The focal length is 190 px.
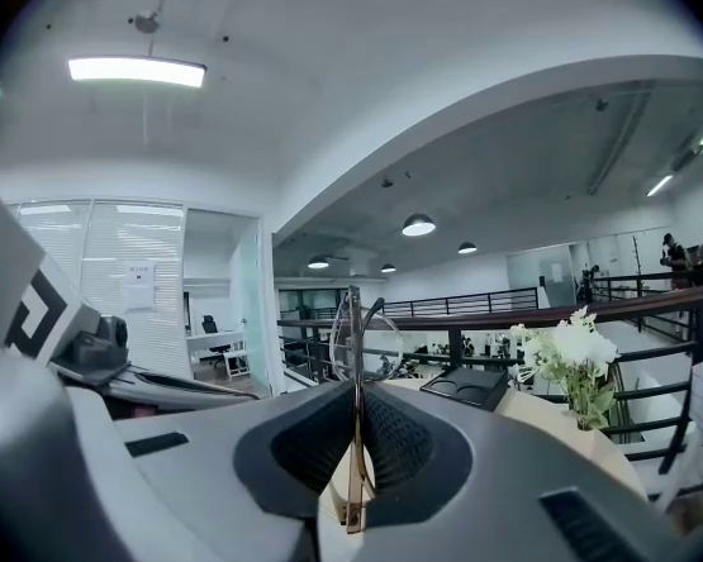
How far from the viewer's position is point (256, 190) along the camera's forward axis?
222.9cm

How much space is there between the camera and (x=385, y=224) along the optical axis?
5.055 m

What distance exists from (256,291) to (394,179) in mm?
2951

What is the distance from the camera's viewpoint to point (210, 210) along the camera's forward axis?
1854 millimetres

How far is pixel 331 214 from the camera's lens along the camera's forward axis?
4.254m

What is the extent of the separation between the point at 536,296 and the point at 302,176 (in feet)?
21.804

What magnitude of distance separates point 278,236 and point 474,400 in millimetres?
2639

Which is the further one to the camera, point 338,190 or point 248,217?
point 248,217

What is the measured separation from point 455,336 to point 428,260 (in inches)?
223.96

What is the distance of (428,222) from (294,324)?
7.433 feet

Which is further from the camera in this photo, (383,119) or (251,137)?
(251,137)

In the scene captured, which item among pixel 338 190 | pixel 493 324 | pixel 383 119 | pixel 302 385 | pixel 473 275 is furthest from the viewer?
pixel 473 275

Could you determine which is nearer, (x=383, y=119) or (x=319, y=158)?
(x=383, y=119)

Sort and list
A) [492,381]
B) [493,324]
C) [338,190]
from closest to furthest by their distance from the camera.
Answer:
[492,381]
[493,324]
[338,190]

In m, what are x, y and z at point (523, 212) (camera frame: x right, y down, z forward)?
(4.741, -2.006, 4.025)

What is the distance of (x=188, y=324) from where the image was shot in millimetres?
3508

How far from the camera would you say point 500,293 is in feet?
15.603

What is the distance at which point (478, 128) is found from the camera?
2.034 m

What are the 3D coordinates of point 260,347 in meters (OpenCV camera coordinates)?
(-1.131, 0.806, 2.165)

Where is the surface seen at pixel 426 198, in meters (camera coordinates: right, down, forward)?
(1.643, -1.873, 3.920)

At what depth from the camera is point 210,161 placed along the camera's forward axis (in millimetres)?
1851

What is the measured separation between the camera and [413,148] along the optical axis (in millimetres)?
1168

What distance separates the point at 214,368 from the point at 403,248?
6454mm
